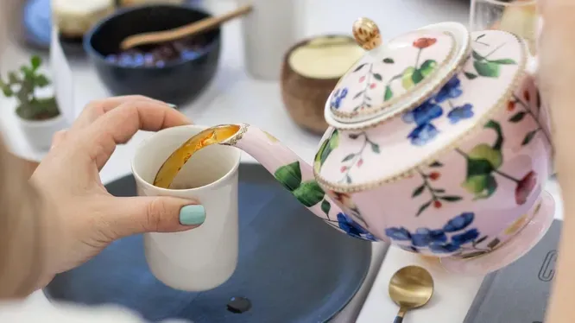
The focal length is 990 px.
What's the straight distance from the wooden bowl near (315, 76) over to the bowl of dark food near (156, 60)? About 173 millimetres.
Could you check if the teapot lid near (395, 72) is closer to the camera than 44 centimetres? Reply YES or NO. NO.
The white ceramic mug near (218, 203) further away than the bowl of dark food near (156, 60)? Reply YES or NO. NO.
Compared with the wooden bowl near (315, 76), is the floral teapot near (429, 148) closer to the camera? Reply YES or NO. YES.
